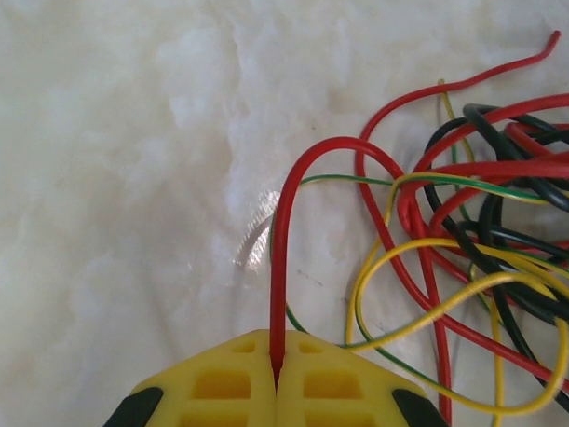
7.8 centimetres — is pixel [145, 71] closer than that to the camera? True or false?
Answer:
False
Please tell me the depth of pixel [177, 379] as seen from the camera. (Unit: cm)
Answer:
Approx. 6.6 centimetres
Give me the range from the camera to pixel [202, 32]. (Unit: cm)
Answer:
Approx. 13.4 centimetres
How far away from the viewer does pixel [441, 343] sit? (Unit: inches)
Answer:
Approx. 4.7 inches
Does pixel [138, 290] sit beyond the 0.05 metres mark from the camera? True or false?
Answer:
True
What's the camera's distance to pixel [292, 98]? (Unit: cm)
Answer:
Approx. 13.5 centimetres
